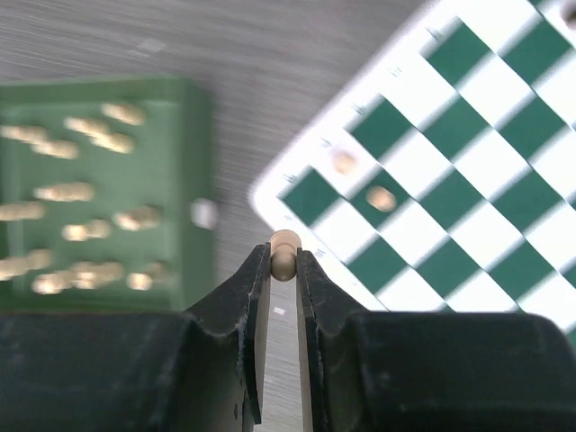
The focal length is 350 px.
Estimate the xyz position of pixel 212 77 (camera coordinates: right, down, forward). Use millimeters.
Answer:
(-61, -109, 278)

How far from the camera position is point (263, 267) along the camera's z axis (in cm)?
12.0

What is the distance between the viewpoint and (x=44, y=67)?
0.297 m

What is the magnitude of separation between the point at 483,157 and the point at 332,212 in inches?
4.59

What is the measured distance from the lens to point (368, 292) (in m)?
0.276

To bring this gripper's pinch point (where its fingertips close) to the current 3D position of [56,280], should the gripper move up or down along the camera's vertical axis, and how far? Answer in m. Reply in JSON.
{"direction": "down", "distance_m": 0.032}

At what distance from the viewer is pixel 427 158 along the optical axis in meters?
0.259

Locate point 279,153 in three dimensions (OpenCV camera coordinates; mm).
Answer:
(-8, -49, 277)

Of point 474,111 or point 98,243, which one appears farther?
point 98,243

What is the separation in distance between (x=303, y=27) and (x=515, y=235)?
220 millimetres

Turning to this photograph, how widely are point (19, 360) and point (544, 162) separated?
303mm

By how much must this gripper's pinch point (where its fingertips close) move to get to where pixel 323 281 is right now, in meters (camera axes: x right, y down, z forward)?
(0.013, 0.002, -0.044)

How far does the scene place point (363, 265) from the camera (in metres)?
0.274

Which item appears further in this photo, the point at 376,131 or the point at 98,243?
the point at 98,243

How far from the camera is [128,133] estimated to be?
0.291 meters

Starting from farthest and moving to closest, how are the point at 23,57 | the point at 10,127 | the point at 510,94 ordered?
the point at 23,57, the point at 10,127, the point at 510,94

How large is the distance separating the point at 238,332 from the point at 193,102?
0.675 ft

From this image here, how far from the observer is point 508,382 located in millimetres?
30

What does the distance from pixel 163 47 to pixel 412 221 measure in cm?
24.0

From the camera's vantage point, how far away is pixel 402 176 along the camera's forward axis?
263mm

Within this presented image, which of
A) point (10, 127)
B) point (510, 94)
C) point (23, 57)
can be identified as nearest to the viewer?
point (510, 94)

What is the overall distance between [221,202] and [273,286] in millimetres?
80

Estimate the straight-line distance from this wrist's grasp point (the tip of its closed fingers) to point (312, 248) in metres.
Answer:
0.132

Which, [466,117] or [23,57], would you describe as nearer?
[466,117]

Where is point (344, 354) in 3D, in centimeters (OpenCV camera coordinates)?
(0.7, 1.8, 4.4)

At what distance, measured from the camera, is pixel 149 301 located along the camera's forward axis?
305 millimetres

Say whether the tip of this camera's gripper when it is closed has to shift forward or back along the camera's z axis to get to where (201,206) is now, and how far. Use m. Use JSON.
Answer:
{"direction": "forward", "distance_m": 0.098}
